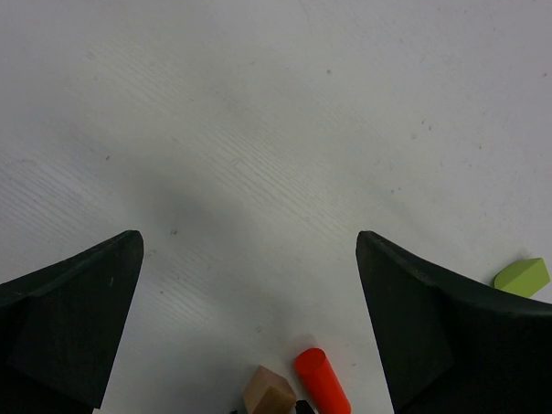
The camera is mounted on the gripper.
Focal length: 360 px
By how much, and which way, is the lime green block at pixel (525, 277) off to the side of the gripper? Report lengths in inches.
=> Right by 9.0 in.
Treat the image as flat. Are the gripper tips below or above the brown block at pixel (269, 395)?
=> Above.
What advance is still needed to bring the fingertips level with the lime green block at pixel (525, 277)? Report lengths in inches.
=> Approximately 2.6 in.
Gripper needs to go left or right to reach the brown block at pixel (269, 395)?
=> Right.
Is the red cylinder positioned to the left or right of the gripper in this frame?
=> Right.
